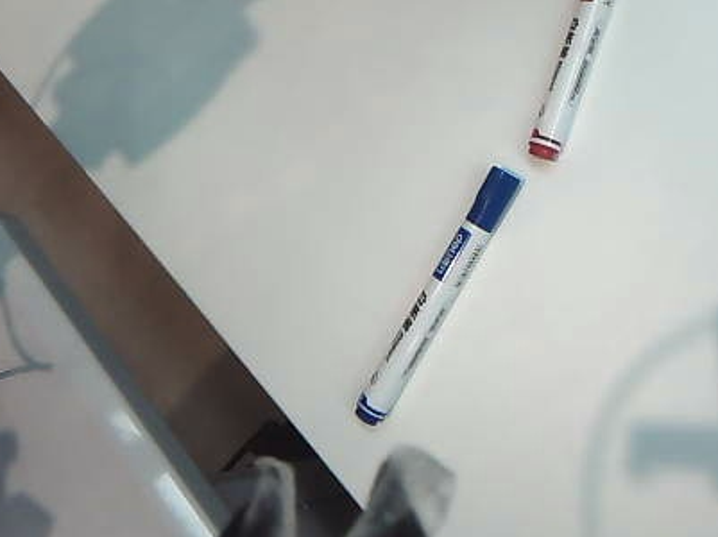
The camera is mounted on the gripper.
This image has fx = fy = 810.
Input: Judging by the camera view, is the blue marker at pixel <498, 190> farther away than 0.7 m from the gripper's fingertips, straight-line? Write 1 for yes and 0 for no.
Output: 0
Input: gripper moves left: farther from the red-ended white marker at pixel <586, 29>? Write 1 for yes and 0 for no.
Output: 1
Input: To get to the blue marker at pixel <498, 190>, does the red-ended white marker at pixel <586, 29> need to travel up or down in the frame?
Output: down
